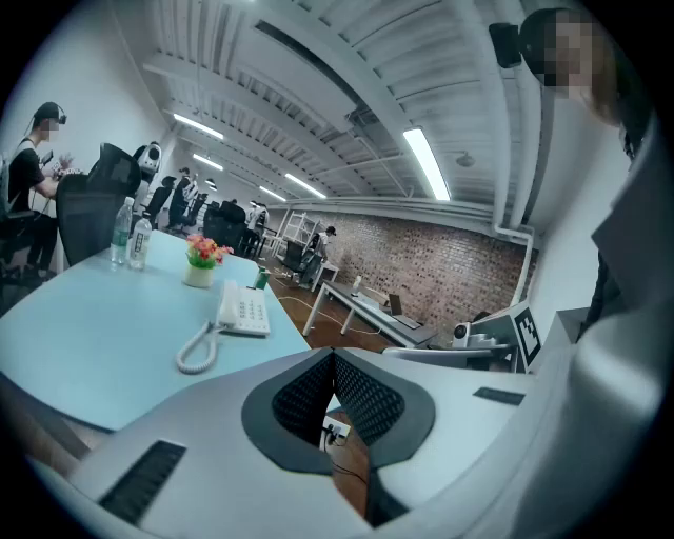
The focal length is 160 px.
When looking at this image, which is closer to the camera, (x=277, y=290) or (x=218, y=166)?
(x=277, y=290)

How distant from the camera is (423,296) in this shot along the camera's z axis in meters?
2.488

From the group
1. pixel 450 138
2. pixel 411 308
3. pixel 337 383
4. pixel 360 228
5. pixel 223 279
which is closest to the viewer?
pixel 337 383

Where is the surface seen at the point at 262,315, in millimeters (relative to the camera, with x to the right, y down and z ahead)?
(-242, 157, 490)

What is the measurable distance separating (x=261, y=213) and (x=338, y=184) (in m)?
2.289

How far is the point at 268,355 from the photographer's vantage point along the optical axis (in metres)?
0.380

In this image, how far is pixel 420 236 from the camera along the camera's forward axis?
2767 millimetres

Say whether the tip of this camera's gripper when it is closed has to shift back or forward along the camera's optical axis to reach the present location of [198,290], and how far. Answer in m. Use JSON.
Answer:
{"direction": "forward", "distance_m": 0.374}

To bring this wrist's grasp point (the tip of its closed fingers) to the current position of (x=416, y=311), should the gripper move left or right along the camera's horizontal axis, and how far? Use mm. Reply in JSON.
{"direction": "right", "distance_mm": 1376}

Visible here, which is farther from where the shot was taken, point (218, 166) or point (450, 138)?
point (218, 166)

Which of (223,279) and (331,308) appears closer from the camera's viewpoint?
(223,279)

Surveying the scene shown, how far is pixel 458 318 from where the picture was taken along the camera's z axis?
202.5 centimetres

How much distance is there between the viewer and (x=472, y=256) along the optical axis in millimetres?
2079

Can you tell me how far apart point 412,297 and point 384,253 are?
1.077 metres

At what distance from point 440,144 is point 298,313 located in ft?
10.249

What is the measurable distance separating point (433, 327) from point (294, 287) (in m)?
2.848

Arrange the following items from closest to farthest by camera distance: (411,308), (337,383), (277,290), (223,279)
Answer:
(337,383)
(223,279)
(411,308)
(277,290)

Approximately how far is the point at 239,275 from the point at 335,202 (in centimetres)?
411.0

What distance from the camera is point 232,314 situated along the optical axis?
39.1cm

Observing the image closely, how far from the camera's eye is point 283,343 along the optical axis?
0.461 m

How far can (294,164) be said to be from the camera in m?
3.905

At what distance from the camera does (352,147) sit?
2.557 metres

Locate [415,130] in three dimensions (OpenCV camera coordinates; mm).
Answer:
(708, -1232, 1058)

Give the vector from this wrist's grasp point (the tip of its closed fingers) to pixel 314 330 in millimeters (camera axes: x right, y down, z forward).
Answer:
(-306, 809, 2009)

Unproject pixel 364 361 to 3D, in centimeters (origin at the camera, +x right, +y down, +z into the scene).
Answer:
(1.7, 5.3, 8.2)

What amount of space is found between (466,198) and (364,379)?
3.317 meters

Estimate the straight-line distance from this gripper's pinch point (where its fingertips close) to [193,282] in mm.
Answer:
651
